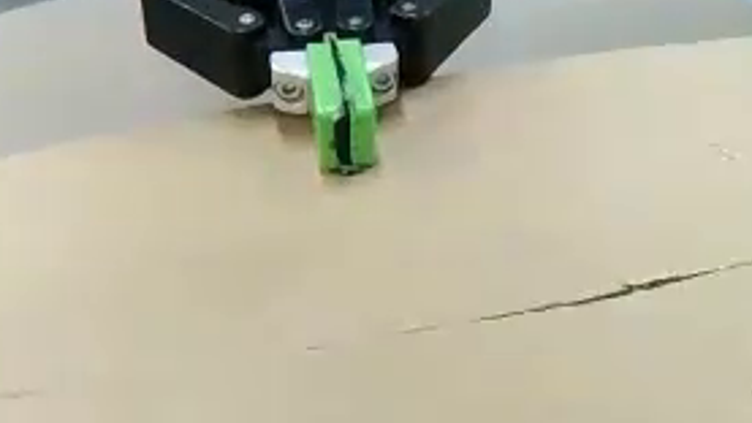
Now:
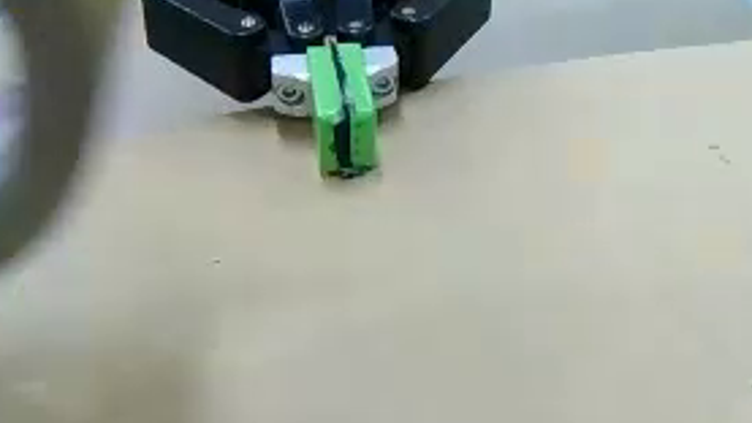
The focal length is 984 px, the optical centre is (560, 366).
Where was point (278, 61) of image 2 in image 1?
[277, 57]
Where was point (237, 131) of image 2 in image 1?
[237, 128]
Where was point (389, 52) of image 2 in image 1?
[389, 49]
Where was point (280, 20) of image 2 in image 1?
[280, 16]
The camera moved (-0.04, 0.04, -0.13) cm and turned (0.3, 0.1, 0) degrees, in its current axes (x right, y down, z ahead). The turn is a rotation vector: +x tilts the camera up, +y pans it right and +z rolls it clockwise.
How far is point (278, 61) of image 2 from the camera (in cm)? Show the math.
Match in image 1: (277, 57)
Lens distortion: too large to triangulate
Depth ≈ 29.0 cm
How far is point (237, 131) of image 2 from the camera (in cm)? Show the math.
Match in image 1: (237, 128)
Lens distortion: too large to triangulate
Depth ≈ 30.7 cm
